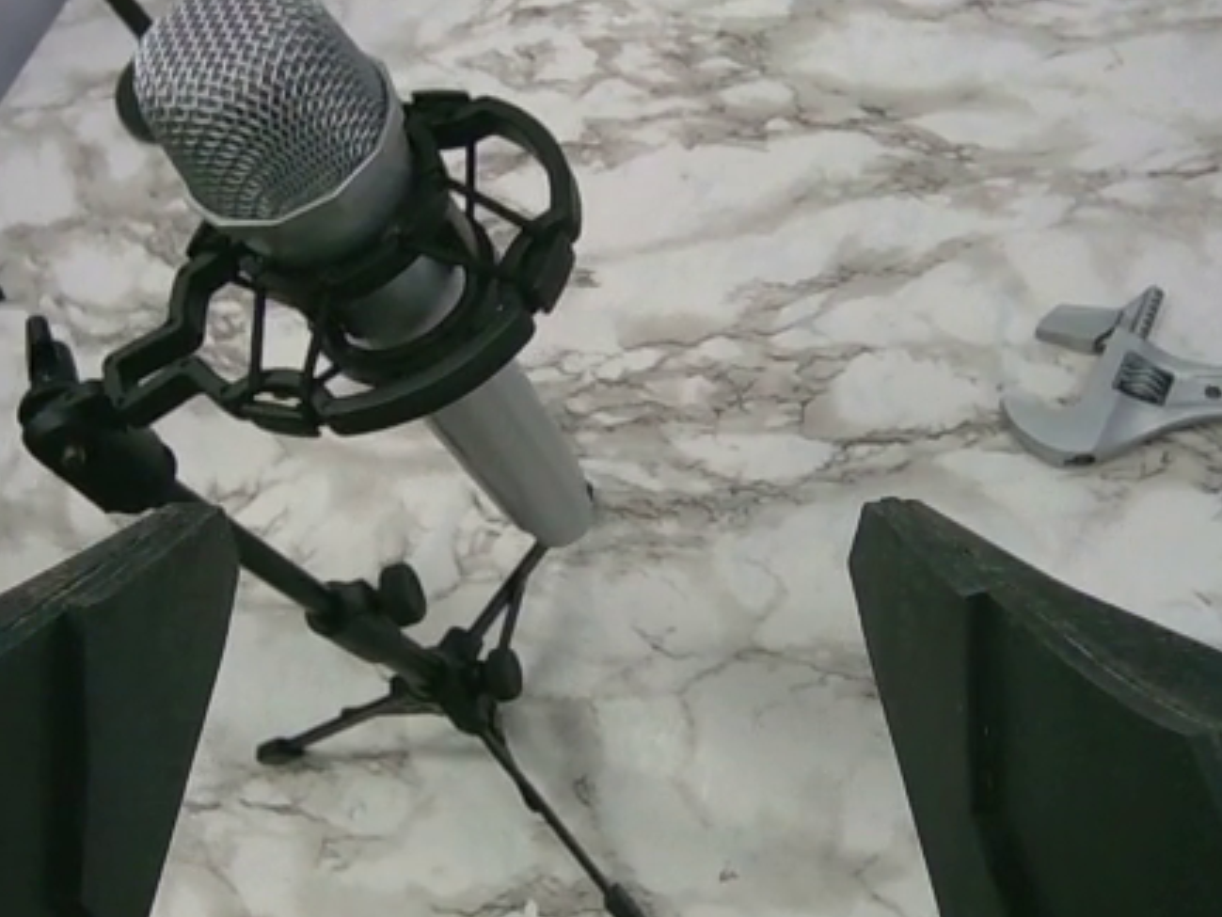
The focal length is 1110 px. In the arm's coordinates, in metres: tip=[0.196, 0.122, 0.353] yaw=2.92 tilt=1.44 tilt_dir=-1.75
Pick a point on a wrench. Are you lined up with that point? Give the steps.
Wrench: pixel (1138, 393)
Going straight down, the gripper lands at: (828, 883)
Error right in the image ≈ 0.157 m
Error up in the image ≈ 0.184 m
Image right, in the arm's axes = (cos(yaw), sin(yaw)) = (cos(2.92), sin(2.92)) = (-0.976, 0.220)
Image up, in the arm's axes = (-sin(yaw), cos(yaw)) = (-0.220, -0.976)
Move = error right · image right + error up · image up = 0.157 · (-0.976, 0.220) + 0.184 · (-0.220, -0.976) = (-0.194, -0.145) m
Goal = tip + move = (0.196, 0.122) + (-0.194, -0.145) = (0.002, -0.023) m
Length of the move = √((-0.194)² + (-0.145)²) = 0.242 m
Lined up (within 0.02 m)? 0.242 ≥ 0.02, so no
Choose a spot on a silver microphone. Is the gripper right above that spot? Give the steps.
Silver microphone: pixel (275, 117)
Going straight down, the gripper lands at: (828, 883)
Error right in the image ≈ -0.052 m
Error up in the image ≈ 0.090 m
Image right, in the arm's axes = (cos(yaw), sin(yaw)) = (cos(2.92), sin(2.92)) = (-0.976, 0.220)
Image up, in the arm's axes = (-sin(yaw), cos(yaw)) = (-0.220, -0.976)
Move = error right · image right + error up · image up = -0.052 · (-0.976, 0.220) + 0.090 · (-0.220, -0.976) = (0.031, -0.099) m
Goal = tip + move = (0.196, 0.122) + (0.031, -0.099) = (0.227, 0.023) m
Length of the move = √(0.031² + (-0.099)²) = 0.104 m
Lined up (within 0.02 m)? 0.104 ≥ 0.02, so no
